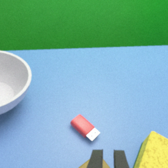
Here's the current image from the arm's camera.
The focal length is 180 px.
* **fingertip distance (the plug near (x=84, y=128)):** 78mm
